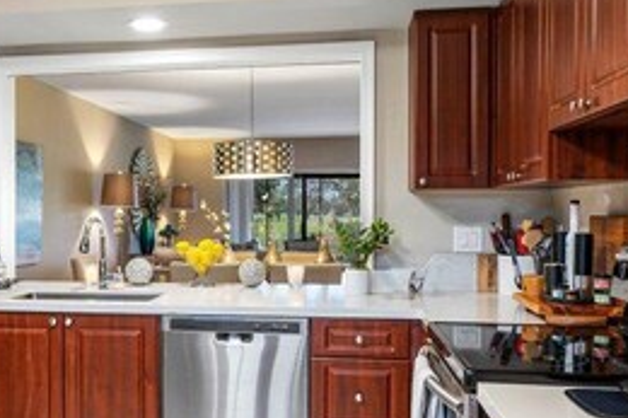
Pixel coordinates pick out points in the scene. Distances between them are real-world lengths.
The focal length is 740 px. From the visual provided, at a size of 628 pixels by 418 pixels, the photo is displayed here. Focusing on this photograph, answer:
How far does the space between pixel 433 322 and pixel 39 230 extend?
2530 millimetres

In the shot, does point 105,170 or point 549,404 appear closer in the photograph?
point 549,404

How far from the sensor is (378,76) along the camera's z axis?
148 inches

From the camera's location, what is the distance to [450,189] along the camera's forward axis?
11.6 feet

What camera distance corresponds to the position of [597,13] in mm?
2180

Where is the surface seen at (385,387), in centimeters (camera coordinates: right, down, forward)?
(27, 73, 306)

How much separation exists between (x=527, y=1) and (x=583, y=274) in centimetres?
104

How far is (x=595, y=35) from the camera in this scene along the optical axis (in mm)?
2192

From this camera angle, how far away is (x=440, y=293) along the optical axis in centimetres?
358

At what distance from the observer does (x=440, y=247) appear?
3.76m

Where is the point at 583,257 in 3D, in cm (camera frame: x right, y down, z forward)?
(93, 17, 279)

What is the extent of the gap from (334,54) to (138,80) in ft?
3.74

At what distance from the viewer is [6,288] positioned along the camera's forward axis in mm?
3595

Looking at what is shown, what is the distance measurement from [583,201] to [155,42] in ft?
7.10

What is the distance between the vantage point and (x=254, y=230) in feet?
13.5

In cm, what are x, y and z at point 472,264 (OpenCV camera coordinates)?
(73, 27, 371)

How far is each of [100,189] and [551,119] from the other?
114 inches

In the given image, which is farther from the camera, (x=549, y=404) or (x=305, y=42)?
(x=305, y=42)

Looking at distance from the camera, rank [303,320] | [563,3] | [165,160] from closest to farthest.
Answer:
1. [563,3]
2. [303,320]
3. [165,160]

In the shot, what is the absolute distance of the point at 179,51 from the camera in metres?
3.79

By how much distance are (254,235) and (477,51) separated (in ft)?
4.92

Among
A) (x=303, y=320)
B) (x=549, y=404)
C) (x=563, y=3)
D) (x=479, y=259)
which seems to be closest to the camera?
(x=549, y=404)
